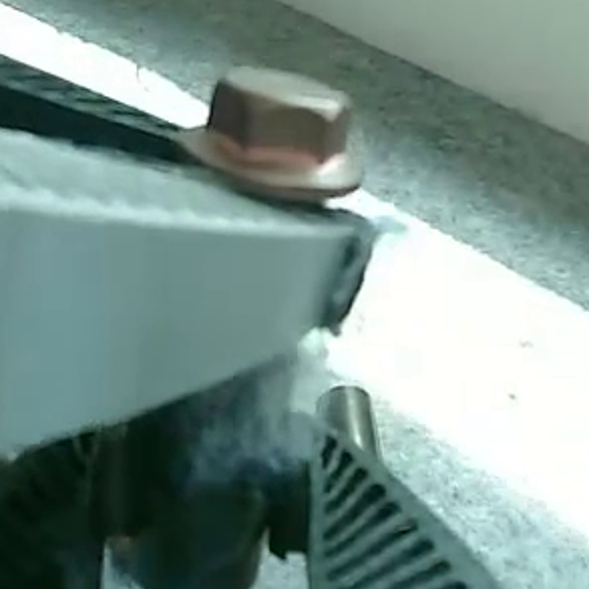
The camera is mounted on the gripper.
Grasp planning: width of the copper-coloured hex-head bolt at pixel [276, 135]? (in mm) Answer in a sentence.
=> The true width of the copper-coloured hex-head bolt at pixel [276, 135] is 16 millimeters.
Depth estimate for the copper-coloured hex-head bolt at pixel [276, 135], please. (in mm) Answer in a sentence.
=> The camera is separated from the copper-coloured hex-head bolt at pixel [276, 135] by 94 millimeters.
